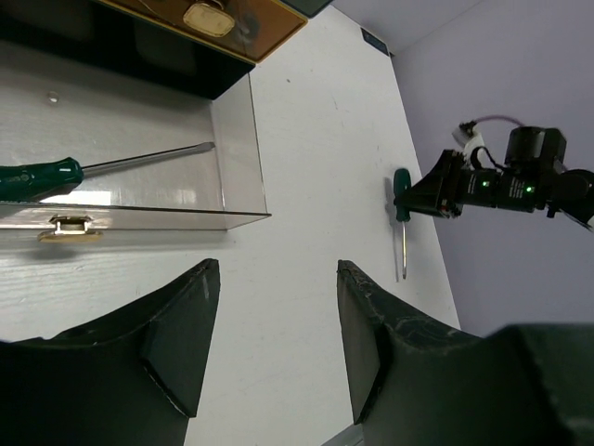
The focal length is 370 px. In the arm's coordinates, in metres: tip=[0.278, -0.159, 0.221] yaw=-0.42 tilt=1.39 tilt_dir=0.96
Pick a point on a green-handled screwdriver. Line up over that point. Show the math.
Green-handled screwdriver: pixel (32, 181)
Going straight down, the gripper lands at: (97, 323)
Gap right in the image ≈ -0.072 m
Gap up in the image ≈ 0.087 m
Image right, in the arm's axes = (cos(yaw), sin(yaw)) = (cos(-0.42), sin(-0.42)) = (0.913, -0.408)
Image up, in the arm's axes = (-sin(yaw), cos(yaw)) = (0.408, 0.913)
Move = gap right × image right + gap up × image up = -0.072 × (0.913, -0.408) + 0.087 × (0.408, 0.913) = (-0.030, 0.109) m
Target = tip + move = (0.278, -0.159) + (-0.030, 0.109) = (0.248, -0.050) m
Distance to move = √((-0.030)² + 0.109²) = 0.113 m
Lined up before the move (within 0.02 m)? 0.113 ≥ 0.02, so no
